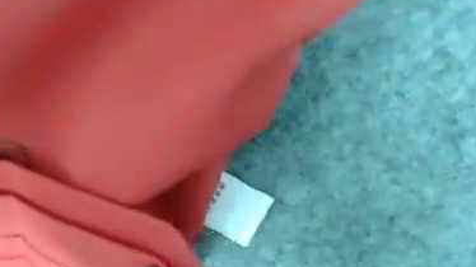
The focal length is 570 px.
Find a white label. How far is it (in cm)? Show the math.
Position in the image: (237, 210)
Edge pixels: (222, 235), (249, 186)
Size in pixels = sqrt((249 - 222)**2 + (235 - 186)**2) = 56 px
Actual size ~ 1.4 cm
Distance from the camera = focal length * actual size / size in pixels = 570 * 1.4 / 56 = 14.2 cm
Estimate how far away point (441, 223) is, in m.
0.141
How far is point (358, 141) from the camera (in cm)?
13.5
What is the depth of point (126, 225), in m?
0.125
